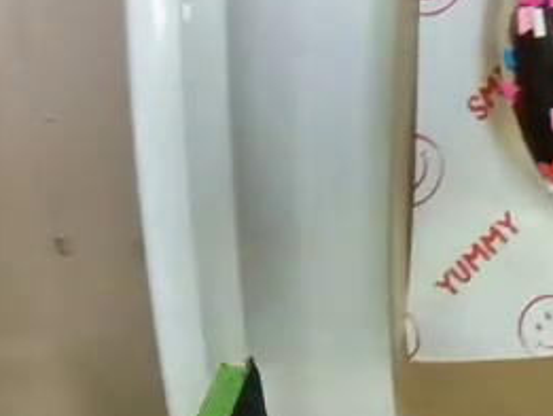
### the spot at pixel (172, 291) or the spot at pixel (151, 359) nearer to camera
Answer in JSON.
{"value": "spot at pixel (172, 291)"}

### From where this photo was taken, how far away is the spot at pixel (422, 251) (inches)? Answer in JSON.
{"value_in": 7}

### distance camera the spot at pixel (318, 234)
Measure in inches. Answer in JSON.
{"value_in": 7}

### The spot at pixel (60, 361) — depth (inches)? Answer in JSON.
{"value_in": 8}

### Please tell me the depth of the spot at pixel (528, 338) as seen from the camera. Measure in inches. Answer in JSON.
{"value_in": 7}

